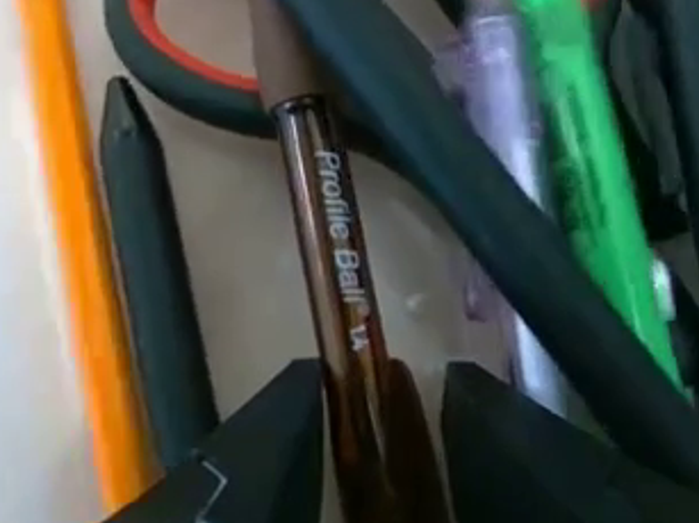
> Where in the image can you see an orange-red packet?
I can't tell, because I don't see any orange-red packet.
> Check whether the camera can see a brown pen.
yes
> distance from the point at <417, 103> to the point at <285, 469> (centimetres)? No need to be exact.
I get 5 centimetres.
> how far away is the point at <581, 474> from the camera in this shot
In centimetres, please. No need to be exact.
Maybe 7 centimetres.
